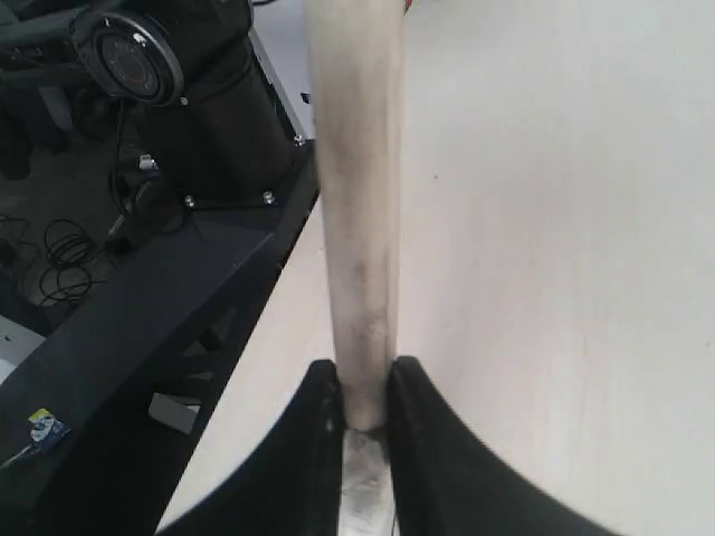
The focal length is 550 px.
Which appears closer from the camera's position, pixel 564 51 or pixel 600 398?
pixel 600 398

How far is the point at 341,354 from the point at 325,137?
0.135 feet

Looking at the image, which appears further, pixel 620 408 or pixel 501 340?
pixel 501 340

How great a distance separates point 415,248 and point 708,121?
240 millimetres

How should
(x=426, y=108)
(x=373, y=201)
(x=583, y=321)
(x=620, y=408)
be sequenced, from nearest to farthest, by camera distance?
(x=373, y=201) → (x=620, y=408) → (x=583, y=321) → (x=426, y=108)

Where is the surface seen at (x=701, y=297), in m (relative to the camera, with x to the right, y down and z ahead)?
(0.189, 0.028, 0.304)

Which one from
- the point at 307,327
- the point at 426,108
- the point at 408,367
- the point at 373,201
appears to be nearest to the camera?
the point at 373,201

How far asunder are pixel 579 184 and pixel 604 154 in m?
0.039

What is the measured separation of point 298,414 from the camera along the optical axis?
0.092 m

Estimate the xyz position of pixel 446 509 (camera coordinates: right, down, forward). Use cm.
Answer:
(1.1, 3.1, 6.6)

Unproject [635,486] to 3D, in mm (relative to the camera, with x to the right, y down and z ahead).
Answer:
(122, 105, 243)

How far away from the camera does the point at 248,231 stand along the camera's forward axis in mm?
429

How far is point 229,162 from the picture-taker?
1.399ft

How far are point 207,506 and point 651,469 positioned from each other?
24.2cm

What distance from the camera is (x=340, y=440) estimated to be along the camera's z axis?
0.104 m

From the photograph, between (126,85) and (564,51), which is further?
(564,51)

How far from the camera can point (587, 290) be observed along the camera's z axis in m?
0.325

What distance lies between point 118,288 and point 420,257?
0.236 m

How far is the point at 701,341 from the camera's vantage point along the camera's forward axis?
0.936 ft

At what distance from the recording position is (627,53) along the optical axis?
505mm

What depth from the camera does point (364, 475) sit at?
111 mm

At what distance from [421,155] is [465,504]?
1.371 ft

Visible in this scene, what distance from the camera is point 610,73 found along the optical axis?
0.489m
